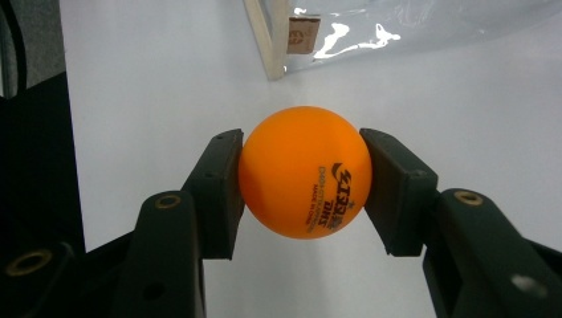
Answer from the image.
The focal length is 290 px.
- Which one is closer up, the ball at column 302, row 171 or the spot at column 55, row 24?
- the ball at column 302, row 171
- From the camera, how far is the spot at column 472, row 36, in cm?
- 20 cm
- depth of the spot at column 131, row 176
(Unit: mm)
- 217 mm
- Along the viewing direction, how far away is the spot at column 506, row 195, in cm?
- 19 cm
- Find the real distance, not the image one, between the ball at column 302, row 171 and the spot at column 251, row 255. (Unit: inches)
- 5 in
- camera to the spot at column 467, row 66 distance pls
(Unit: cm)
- 20 cm
